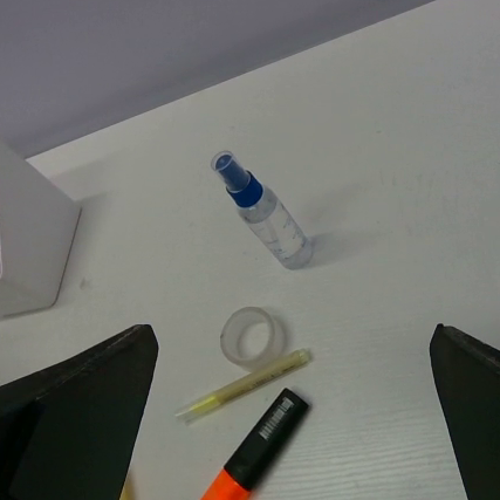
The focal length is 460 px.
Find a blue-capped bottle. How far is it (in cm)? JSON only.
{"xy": [261, 209], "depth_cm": 33.7}
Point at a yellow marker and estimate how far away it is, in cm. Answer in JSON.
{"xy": [300, 357], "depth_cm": 35.6}
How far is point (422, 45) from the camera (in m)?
0.472
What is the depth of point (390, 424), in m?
0.313
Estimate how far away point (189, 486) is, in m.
0.350
